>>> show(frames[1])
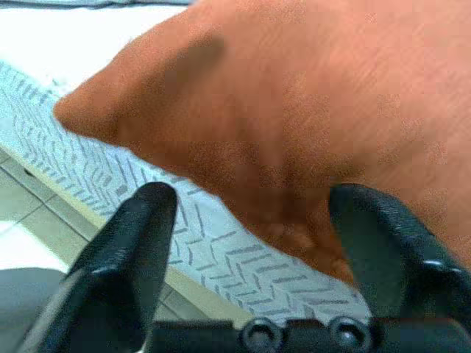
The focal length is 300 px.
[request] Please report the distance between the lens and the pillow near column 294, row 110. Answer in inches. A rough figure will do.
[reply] From where the picture was taken, the pillow near column 294, row 110 is about 4 inches away.
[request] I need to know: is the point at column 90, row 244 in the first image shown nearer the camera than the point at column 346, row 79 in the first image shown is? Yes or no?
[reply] yes
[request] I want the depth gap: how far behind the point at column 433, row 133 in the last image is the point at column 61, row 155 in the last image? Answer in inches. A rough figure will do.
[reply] Relative to the camera, the point at column 61, row 155 in the last image is deeper than the point at column 433, row 133 in the last image by 10 inches.
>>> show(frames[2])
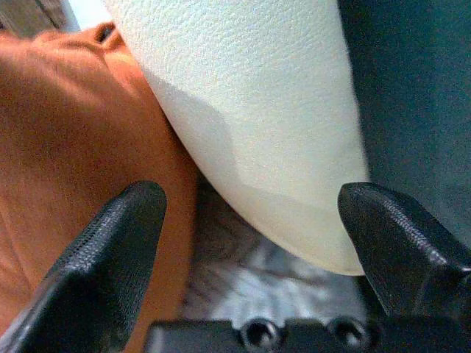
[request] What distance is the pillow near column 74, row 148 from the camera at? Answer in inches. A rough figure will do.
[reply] In camera coordinates, the pillow near column 74, row 148 has a depth of 4 inches.
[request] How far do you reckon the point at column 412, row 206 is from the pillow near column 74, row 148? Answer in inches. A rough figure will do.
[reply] The real-world distance between the point at column 412, row 206 and the pillow near column 74, row 148 is approximately 4 inches.
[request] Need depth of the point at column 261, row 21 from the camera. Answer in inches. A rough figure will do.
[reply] The z-distance from the camera to the point at column 261, row 21 is 4 inches.
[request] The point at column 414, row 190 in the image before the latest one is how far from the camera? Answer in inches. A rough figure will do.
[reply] The distance between the lens and the point at column 414, row 190 in the image before the latest one is 4 inches.
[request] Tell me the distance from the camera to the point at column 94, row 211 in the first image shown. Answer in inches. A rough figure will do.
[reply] The depth of the point at column 94, row 211 in the first image shown is 15 inches.
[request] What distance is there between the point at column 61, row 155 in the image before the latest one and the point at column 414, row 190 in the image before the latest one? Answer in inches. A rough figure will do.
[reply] The distance from the point at column 61, row 155 in the image before the latest one to the point at column 414, row 190 in the image before the latest one is 14 inches.
